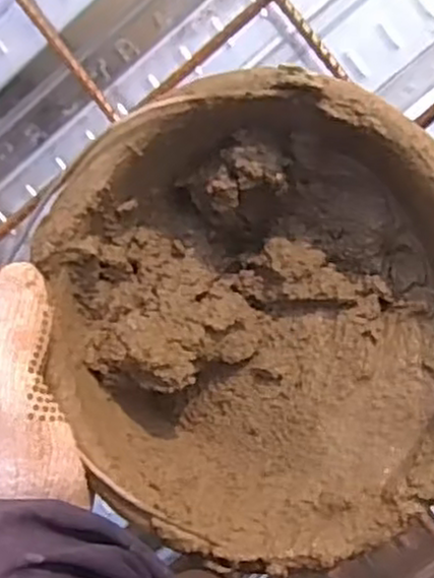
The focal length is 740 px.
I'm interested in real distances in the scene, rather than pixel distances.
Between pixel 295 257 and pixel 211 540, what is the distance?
17.4 centimetres

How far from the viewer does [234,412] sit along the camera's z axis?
1.499ft

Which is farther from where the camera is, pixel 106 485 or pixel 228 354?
pixel 228 354

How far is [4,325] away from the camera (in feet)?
1.252

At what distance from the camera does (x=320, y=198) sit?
17.71 inches

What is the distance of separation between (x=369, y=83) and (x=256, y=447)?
313mm

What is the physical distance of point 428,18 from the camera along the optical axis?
589mm

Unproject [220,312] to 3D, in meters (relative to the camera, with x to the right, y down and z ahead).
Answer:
(0.003, 0.015, 0.445)

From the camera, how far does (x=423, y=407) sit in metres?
0.405

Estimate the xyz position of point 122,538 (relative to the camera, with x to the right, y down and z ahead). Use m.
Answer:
(-0.037, 0.101, 0.294)

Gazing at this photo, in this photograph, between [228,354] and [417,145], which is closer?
[417,145]

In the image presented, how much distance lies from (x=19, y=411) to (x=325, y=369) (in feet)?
0.570

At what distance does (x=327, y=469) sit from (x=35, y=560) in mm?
212

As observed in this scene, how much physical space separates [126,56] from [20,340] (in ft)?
1.083

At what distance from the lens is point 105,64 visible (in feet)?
2.068

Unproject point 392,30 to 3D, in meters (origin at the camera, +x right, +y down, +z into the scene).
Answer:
(0.140, -0.200, 0.595)

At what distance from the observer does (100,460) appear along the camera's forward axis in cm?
39.3

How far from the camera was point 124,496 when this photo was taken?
0.384m

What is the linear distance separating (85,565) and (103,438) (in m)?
0.146

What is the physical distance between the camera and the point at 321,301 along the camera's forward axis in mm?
452
